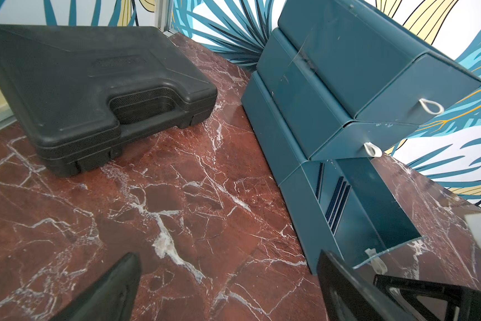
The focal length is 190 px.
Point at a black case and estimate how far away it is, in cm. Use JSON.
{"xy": [96, 87], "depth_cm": 21.6}
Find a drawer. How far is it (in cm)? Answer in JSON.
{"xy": [380, 69], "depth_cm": 17.8}
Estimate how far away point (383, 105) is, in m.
0.201
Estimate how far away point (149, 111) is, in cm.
28.0
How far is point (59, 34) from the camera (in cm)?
24.3
